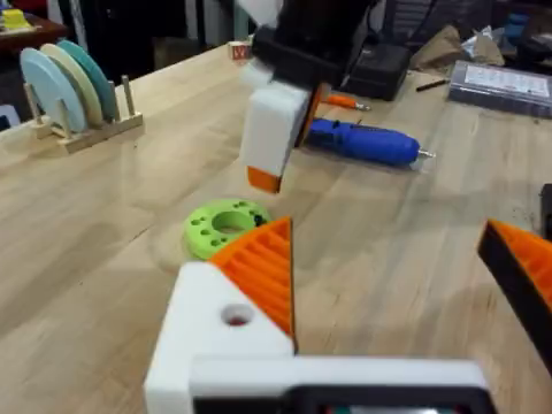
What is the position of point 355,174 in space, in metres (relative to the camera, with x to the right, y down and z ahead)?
(0.107, -0.044, 0.557)

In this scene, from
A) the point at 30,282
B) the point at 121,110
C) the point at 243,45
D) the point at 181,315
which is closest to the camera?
the point at 181,315

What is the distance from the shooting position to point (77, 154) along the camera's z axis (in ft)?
1.847

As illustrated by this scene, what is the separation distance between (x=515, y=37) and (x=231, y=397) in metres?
1.781

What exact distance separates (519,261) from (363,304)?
24.1 centimetres

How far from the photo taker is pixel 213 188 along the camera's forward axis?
514 millimetres

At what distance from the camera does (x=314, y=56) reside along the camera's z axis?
0.267m

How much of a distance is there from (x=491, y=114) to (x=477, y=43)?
1.793 ft

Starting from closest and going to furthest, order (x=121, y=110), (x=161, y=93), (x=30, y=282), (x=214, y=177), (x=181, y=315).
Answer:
(x=181, y=315) → (x=30, y=282) → (x=214, y=177) → (x=121, y=110) → (x=161, y=93)

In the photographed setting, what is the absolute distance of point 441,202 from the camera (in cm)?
51.1

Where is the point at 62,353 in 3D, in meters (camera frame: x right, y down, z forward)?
(-0.161, 0.111, 0.322)

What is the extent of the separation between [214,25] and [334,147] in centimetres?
201.1

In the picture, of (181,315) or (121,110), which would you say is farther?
(121,110)

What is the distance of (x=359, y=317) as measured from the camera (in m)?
0.361

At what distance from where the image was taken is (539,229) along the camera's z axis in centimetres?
47.4

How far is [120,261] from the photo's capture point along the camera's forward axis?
0.405 m

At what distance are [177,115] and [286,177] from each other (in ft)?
0.805

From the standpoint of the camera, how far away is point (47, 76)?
0.530 m

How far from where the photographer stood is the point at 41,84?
55.2 cm

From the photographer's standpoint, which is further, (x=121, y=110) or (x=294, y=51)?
(x=121, y=110)

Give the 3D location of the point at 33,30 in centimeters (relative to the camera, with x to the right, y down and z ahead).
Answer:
(-77.5, -56.6, 137.9)

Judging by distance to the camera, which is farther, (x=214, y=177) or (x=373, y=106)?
(x=373, y=106)

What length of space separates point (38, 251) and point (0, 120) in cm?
123.7
